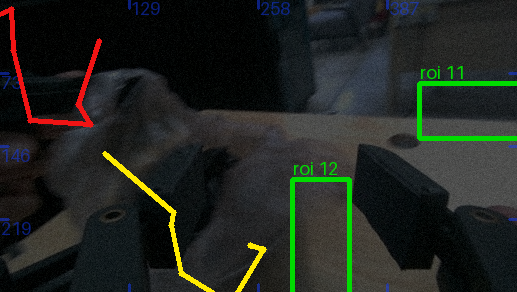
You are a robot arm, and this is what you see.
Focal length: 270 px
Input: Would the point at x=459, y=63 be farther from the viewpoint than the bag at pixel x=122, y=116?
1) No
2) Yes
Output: 2) Yes
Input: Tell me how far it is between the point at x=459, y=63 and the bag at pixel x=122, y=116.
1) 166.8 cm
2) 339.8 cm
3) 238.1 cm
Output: 1) 166.8 cm
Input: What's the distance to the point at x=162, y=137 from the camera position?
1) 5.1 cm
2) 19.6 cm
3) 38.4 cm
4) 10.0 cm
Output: 2) 19.6 cm
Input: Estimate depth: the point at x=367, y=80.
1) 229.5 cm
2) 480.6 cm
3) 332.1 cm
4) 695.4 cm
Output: 1) 229.5 cm
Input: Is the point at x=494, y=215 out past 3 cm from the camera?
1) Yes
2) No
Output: 1) Yes
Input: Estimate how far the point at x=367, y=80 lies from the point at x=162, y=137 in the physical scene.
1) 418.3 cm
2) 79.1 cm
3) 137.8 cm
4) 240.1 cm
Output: 4) 240.1 cm
